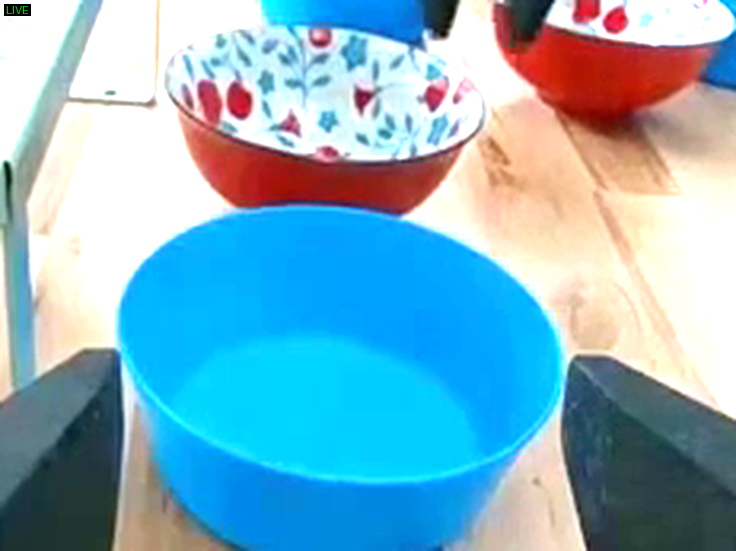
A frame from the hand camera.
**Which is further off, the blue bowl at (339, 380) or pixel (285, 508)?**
Of the blue bowl at (339, 380) and pixel (285, 508), the one farther from the camera is the blue bowl at (339, 380).

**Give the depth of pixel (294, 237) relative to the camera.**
Pixel (294, 237) appears at a camera distance of 0.327m.

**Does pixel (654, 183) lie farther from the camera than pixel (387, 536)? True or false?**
True.

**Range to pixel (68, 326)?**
From where the picture was taken, pixel (68, 326) is about 0.354m away.

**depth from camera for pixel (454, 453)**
From where the picture was taken, pixel (454, 453) is about 0.311m away.

